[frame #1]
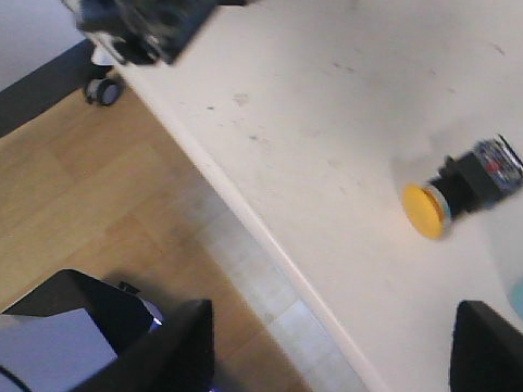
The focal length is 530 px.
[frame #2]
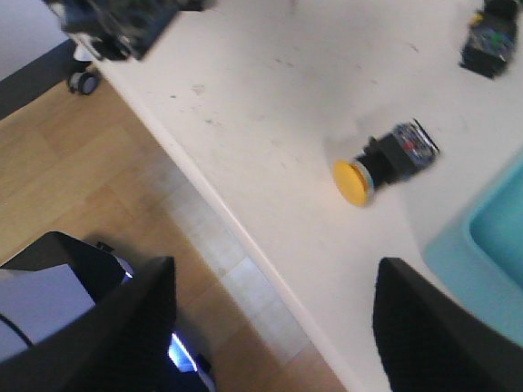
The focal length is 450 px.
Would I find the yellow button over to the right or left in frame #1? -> right
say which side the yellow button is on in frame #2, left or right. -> right
